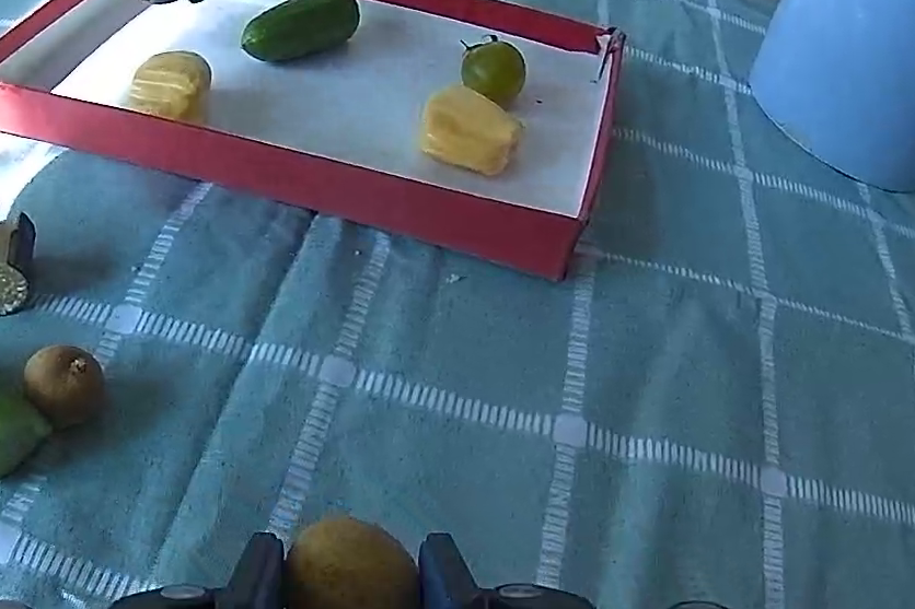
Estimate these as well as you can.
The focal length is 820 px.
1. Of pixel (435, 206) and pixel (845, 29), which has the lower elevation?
Pixel (435, 206) is lower.
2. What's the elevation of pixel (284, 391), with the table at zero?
Its height is 0.000 m.
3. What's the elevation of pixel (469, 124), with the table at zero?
Its height is 0.025 m.
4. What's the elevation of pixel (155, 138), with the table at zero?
It's 0.021 m up.
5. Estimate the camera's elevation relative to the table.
It's 0.245 m up.
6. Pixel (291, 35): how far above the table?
Its height is 0.021 m.
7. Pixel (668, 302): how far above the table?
It's 0.000 m up.
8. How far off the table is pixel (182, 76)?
It's 0.029 m up.
